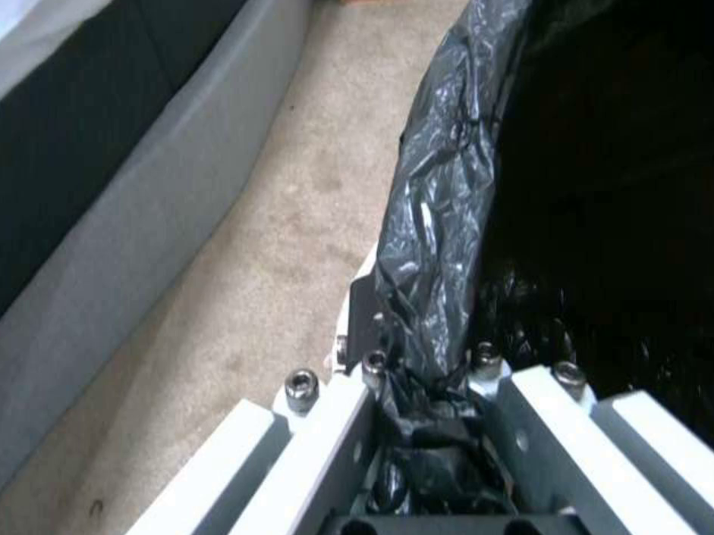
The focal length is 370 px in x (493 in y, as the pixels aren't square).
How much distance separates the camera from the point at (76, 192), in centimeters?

44.7

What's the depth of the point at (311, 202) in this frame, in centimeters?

72.0

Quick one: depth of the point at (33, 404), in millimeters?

499

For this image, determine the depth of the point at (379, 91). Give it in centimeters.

88.0

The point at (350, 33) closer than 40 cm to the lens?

No

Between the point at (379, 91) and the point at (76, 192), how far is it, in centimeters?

63.1

